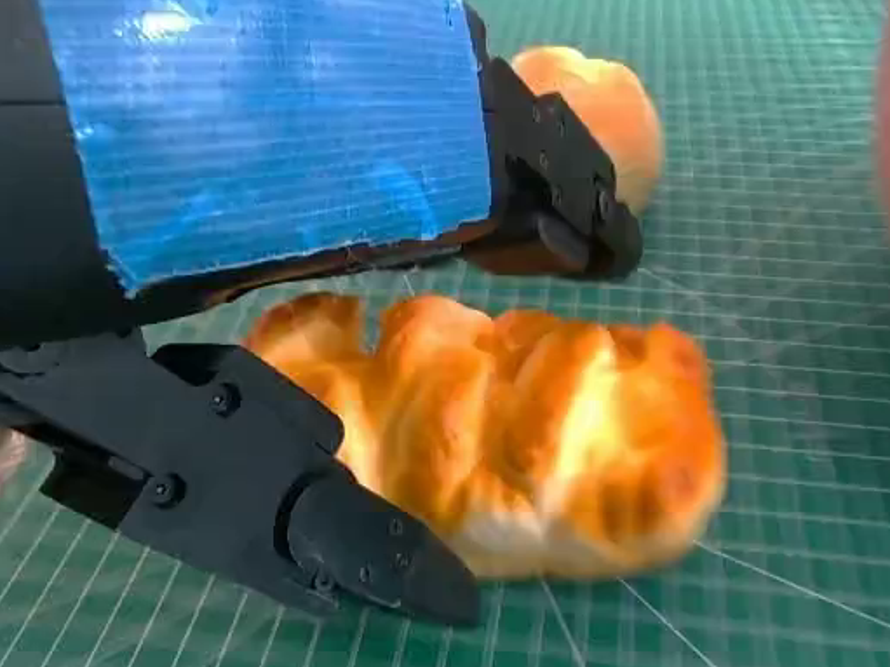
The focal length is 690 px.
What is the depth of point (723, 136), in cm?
27.8
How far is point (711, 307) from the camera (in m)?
0.211
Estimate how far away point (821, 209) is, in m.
0.242
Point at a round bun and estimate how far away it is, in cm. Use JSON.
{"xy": [613, 100], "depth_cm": 21.7}
